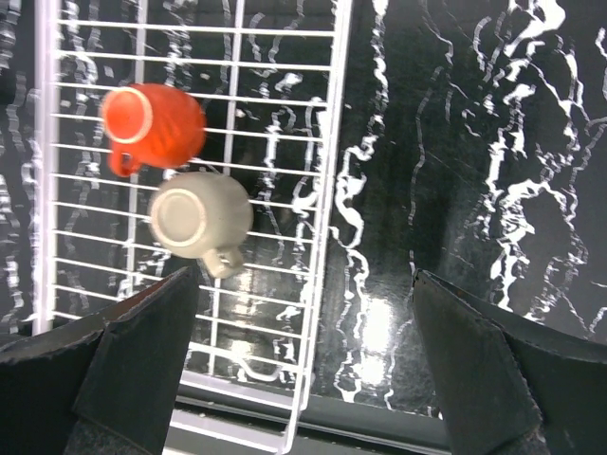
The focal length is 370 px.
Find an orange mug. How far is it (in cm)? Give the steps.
Position in the image: (155, 123)
Edge pixels: (107, 133), (205, 119)
Span in the image = sqrt((205 - 107)**2 + (133 - 119)**2) = 99 px
Real span ~ 7.5 cm
Depth = focal length * real span / span in the image = 370 * 7.5 / 99 = 28.0 cm
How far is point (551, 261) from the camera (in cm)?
29.9
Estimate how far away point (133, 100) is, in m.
0.250
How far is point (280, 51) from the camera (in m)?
0.327
